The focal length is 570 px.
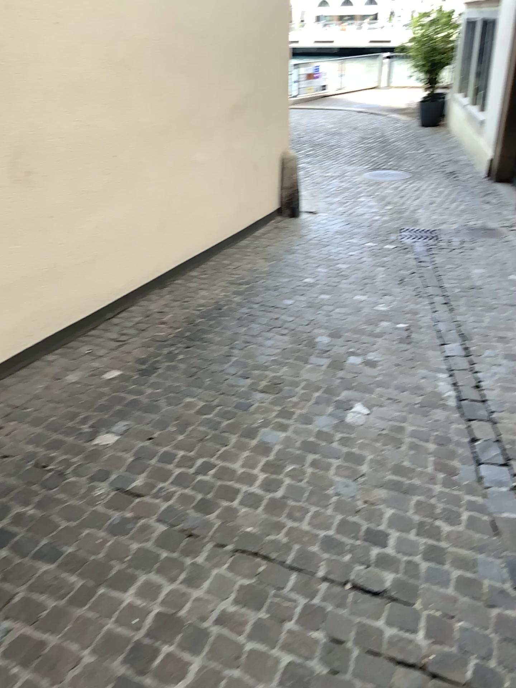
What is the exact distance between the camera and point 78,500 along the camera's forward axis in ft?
7.16

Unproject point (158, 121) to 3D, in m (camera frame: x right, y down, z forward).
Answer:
(-0.69, -1.51, 4.00)

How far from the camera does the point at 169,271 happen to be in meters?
4.61

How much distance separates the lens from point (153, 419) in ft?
8.87

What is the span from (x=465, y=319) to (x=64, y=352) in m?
2.62

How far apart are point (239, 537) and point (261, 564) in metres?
0.15

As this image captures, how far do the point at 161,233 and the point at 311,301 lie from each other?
124 centimetres

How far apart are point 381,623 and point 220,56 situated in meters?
4.41

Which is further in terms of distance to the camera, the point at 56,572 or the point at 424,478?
the point at 424,478

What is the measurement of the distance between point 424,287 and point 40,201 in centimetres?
291

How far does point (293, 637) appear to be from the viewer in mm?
1658

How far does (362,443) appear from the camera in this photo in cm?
257

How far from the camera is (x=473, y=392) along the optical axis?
3.01 meters

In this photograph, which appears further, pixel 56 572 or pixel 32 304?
pixel 32 304

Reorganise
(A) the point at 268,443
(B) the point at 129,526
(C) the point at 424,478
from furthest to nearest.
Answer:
1. (A) the point at 268,443
2. (C) the point at 424,478
3. (B) the point at 129,526

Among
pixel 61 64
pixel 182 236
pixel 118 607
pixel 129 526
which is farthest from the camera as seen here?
pixel 182 236

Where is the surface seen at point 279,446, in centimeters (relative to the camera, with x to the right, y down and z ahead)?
(10, 49, 254)

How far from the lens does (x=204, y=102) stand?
15.0ft

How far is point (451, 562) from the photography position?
194 centimetres

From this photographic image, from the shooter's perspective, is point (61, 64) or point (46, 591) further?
point (61, 64)

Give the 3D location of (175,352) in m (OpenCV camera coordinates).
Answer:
(-0.48, 0.09, 3.35)

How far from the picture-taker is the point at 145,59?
146 inches

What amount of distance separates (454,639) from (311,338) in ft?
6.96
